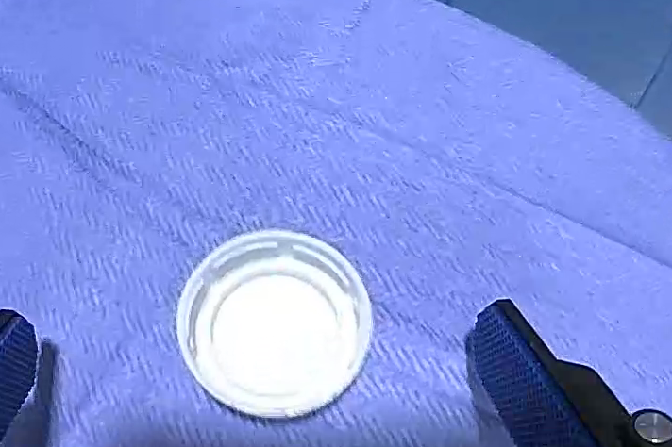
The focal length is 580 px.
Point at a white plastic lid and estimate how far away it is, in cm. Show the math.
Location: (273, 315)
Opposite edges: (180, 296), (368, 351)
Size in pixels = √((368 - 180)² + (351 - 296)²) = 196 px
Real size ≈ 4.0 cm
Depth = focal length · real size / size in pixels = 580 · 4.0 / 196 = 11.8 cm
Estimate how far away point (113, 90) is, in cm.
16.8
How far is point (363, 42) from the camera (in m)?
0.175
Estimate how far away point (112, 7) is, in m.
0.191
